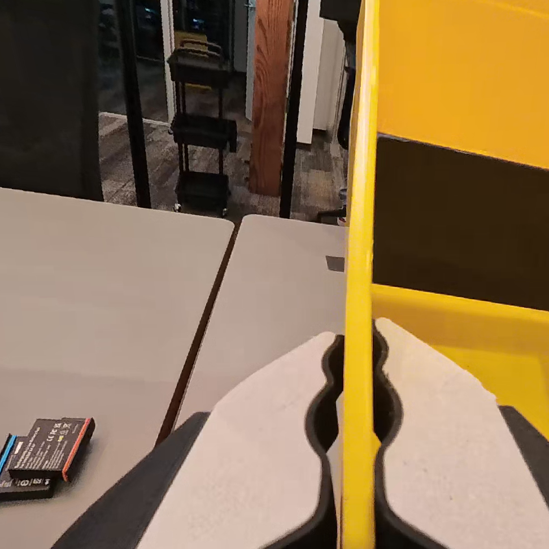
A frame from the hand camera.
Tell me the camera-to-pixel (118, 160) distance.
132.8 inches

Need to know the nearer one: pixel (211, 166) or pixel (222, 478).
pixel (222, 478)

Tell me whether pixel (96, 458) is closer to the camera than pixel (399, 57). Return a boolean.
false

